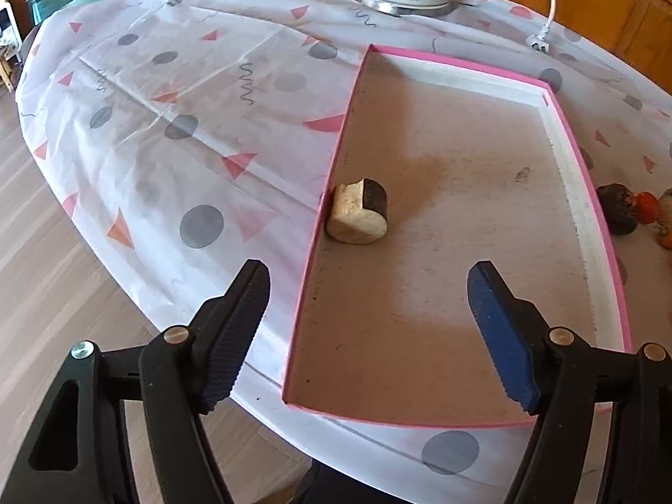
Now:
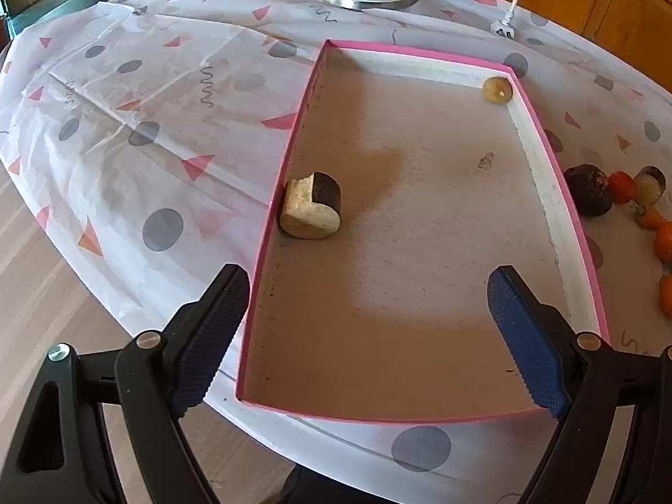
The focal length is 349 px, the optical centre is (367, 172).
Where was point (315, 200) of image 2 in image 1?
[365, 206]
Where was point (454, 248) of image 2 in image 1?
[492, 259]
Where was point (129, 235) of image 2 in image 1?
[165, 230]
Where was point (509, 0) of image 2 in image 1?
[545, 14]
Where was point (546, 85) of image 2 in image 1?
[579, 102]
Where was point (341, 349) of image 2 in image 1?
[381, 354]
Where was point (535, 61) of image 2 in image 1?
[569, 77]
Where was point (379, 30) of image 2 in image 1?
[418, 38]
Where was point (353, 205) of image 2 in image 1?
[396, 212]
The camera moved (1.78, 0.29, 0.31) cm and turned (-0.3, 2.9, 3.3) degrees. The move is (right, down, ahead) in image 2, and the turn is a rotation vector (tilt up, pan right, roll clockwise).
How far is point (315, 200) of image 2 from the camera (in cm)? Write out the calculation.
Match in image 1: (365, 206)
Lens distortion: small
Corrected for the turn = (365, 206) rotated by (0.3, -2.9, -3.3) degrees = (349, 205)
Parallax in x = 349 - 315 = 34 px
Pixels from centre = 349 - 367 = -18 px
Depth = (focal length * move right - pixels from centre * move ahead) / parallax = (349 * 1.78 - (-18) * 0.31) / 34 = (621.22 - (-5.58)) / 34 = 626.8 / 34 = 18.4 cm
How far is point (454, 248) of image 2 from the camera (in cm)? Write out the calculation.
Match in image 1: (492, 259)
Lens distortion: too large to triangulate
Depth ≈ 20.7 cm
